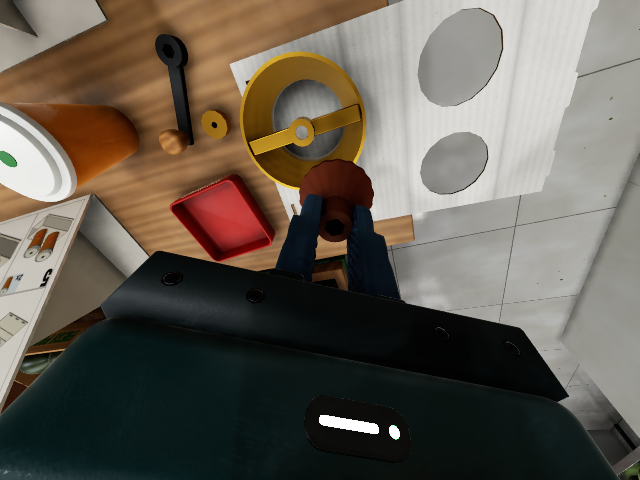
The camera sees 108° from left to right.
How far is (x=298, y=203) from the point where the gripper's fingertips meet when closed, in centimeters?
18.8

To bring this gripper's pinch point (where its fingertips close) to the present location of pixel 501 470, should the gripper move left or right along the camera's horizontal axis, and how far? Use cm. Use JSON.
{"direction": "right", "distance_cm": 2.2}

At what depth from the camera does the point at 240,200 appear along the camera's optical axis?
0.335 m

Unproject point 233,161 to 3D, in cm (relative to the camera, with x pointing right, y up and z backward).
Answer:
(-11.3, 10.3, -30.7)

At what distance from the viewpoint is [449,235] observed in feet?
4.086

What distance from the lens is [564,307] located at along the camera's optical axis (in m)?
1.482

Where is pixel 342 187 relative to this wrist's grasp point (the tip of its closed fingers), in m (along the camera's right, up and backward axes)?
(0.004, 0.016, 0.003)

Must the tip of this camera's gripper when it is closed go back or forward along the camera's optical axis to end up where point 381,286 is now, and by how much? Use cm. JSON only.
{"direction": "back", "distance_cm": 6.1}

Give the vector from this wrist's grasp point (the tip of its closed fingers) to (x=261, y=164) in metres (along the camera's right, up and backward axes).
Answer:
(-0.072, 0.063, -0.096)

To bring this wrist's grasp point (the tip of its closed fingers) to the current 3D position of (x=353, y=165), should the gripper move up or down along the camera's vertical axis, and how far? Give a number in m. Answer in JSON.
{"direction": "up", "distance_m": 0.032}

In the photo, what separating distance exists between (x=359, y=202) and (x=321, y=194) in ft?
0.085

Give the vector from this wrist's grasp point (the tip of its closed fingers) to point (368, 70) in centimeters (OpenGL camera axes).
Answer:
(3.9, 15.5, -8.7)

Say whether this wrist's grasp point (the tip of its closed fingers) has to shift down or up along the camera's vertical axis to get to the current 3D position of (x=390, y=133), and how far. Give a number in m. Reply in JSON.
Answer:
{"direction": "up", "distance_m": 0.106}

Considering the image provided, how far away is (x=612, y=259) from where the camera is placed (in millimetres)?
1157

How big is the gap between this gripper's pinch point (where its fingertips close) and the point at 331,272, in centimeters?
25.3

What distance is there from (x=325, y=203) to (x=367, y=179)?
0.125ft

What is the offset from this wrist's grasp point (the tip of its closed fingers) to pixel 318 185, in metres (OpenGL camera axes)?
(-0.011, 0.019, -0.001)

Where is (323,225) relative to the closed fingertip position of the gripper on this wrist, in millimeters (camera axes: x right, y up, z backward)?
(-8, -9, 15)

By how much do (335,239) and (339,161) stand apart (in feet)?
0.173

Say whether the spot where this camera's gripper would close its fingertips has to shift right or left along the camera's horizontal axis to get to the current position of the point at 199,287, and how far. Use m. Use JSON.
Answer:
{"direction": "left", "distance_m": 0.039}
